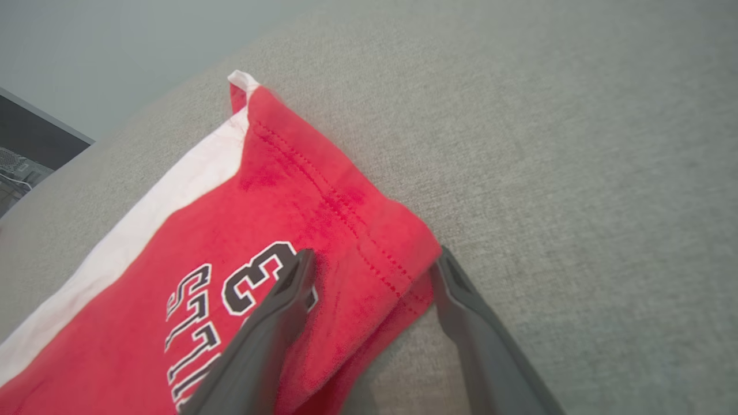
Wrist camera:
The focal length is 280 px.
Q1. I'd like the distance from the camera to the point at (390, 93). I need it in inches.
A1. 5.4 inches

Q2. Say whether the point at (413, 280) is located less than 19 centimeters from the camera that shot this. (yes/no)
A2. yes

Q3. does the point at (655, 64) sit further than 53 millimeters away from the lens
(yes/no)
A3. yes

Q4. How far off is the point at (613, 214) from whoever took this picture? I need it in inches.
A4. 3.3 inches

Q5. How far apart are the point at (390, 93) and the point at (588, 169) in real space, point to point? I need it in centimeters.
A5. 9.0 centimeters

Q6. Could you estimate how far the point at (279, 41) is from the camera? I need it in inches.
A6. 8.3 inches

